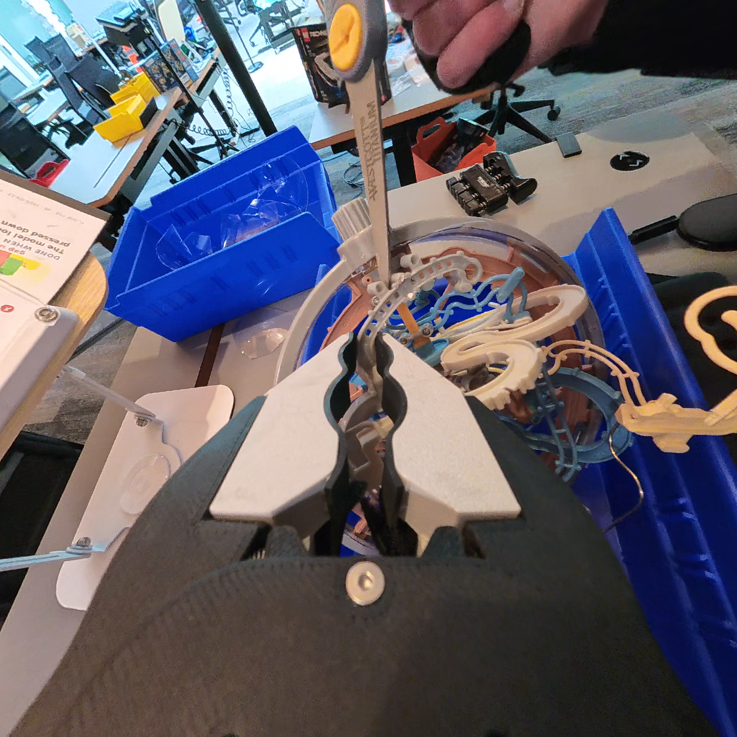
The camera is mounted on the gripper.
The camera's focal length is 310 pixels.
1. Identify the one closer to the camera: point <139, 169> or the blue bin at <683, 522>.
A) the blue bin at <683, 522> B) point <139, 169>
A
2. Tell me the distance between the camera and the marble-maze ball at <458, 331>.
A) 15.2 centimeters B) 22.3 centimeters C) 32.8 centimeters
A
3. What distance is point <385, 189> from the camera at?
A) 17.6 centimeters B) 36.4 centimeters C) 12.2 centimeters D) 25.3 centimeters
C
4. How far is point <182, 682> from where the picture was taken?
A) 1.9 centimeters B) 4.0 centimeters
B
